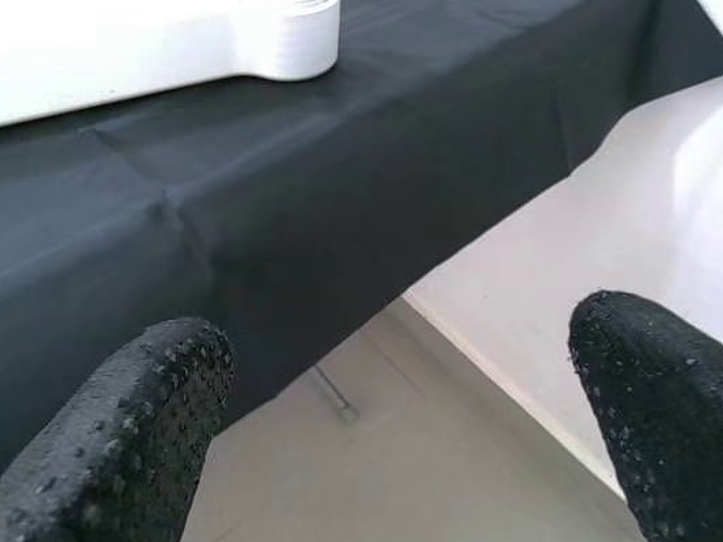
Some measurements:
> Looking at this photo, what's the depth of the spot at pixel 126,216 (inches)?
8.8 inches, roughly.
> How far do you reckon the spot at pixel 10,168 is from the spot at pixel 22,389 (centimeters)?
9.6 centimeters
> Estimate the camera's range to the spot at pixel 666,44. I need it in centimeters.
Estimated at 44.1 centimeters.
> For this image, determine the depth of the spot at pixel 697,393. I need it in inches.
Around 2.7 inches.
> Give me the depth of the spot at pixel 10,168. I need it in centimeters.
It's about 24.0 centimeters away.
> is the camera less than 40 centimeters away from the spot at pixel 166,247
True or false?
true
